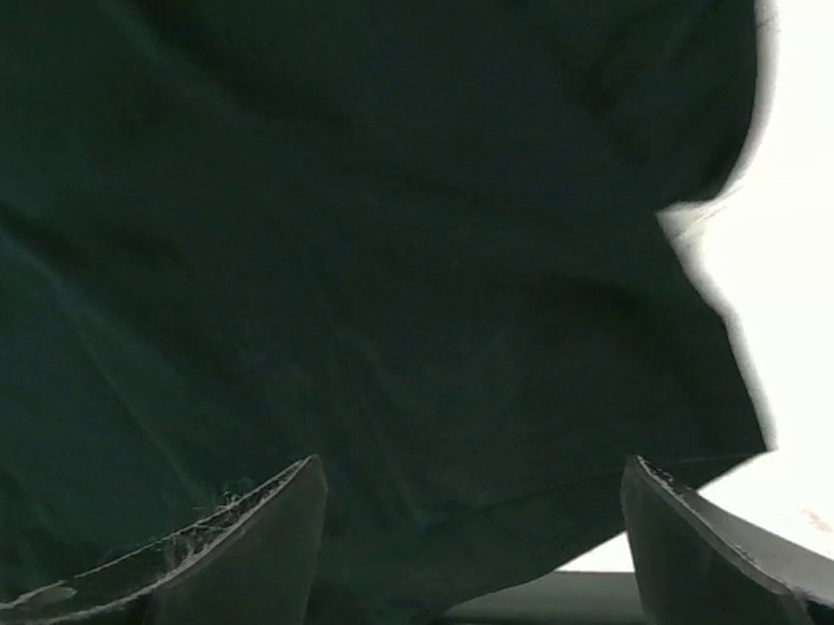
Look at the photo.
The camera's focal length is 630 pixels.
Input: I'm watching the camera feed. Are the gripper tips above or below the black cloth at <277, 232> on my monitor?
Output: below
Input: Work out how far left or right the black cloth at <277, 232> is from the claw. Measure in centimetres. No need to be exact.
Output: left by 8
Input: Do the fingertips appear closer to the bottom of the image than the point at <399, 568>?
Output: no
